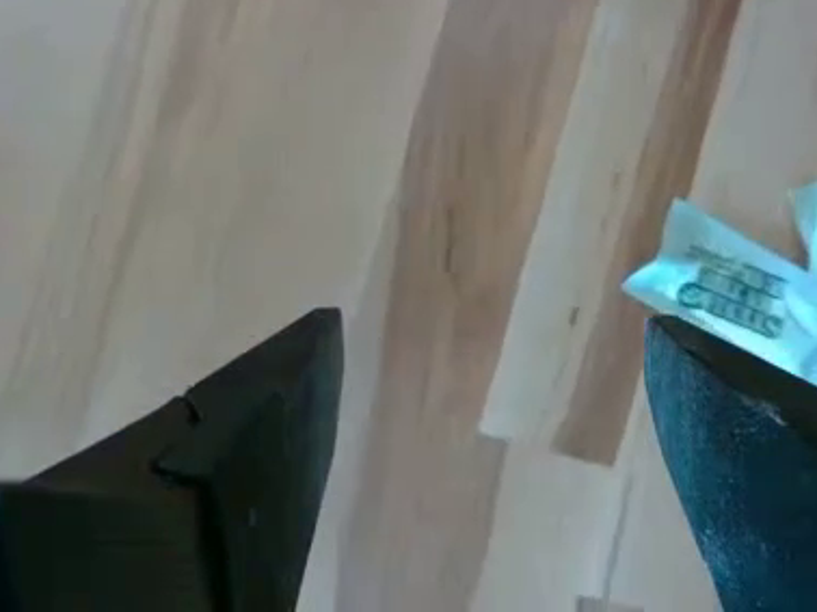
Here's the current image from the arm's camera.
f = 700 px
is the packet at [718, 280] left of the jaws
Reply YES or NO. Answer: NO.
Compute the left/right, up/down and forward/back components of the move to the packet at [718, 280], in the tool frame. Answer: Right: 7.4 cm, down: 3.2 cm and forward: 9.8 cm.
